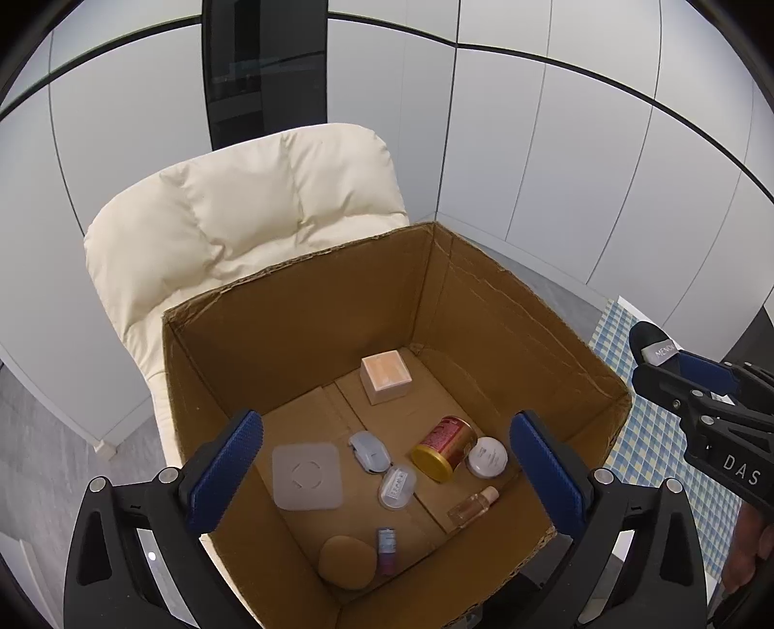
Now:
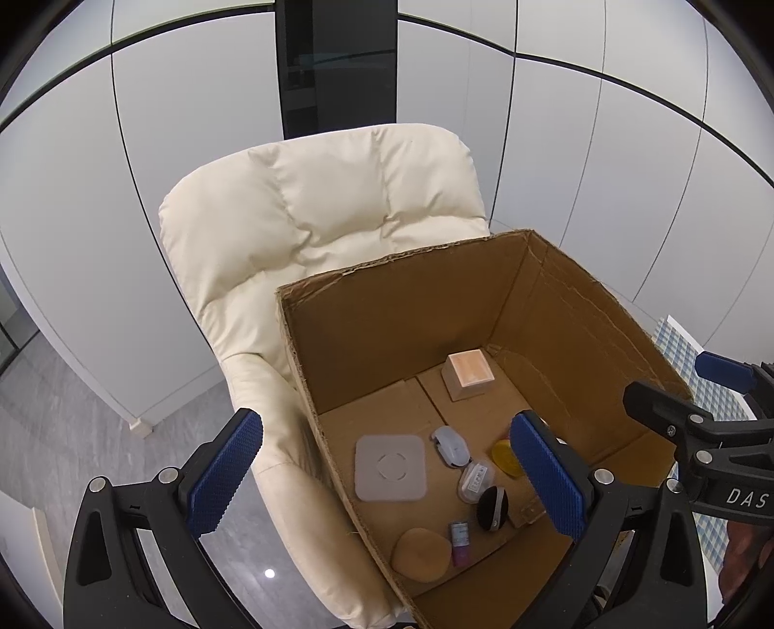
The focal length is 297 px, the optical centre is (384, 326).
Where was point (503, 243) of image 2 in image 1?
[400, 239]
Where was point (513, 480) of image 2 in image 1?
[438, 484]
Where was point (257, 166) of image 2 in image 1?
[168, 188]
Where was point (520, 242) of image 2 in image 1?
[422, 236]
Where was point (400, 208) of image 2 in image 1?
[312, 212]
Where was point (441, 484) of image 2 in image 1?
[362, 491]
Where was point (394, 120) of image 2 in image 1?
[325, 120]
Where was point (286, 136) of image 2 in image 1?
[212, 148]
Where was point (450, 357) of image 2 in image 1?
[364, 360]
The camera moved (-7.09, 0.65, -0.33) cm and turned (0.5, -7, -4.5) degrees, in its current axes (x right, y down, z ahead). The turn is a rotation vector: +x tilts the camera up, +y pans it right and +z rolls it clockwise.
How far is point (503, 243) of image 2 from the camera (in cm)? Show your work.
Match in image 1: (400, 239)
Lens distortion: too large to triangulate
Depth ≈ 30.1 cm
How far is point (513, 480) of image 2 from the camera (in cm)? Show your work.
Match in image 1: (438, 484)
Lens distortion: too large to triangulate
Depth ≈ 31.2 cm
